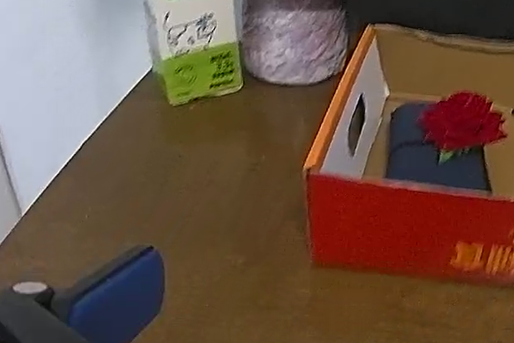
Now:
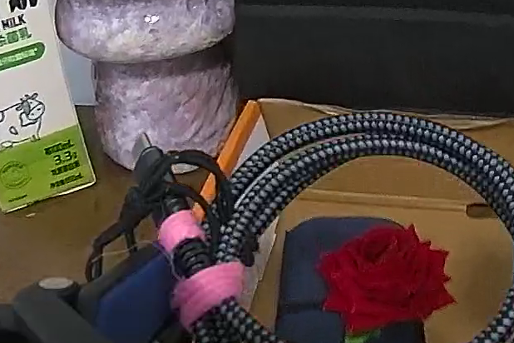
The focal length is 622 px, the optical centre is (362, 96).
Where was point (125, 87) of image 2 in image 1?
[275, 17]
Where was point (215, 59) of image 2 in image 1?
[337, 3]
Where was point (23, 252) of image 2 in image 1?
[192, 127]
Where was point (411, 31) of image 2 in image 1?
out of view
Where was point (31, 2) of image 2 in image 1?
out of view
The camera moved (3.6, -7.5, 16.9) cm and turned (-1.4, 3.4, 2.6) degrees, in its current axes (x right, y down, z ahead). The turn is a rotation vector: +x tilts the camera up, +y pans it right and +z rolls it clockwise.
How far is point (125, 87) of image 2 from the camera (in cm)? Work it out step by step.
In image 1: (275, 17)
Lens distortion: too large to triangulate
Estimated depth ~ 37.9 cm
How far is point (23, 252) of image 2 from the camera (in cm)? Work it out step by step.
In image 1: (192, 127)
Lens distortion: too large to triangulate
Estimated depth ~ 33.4 cm
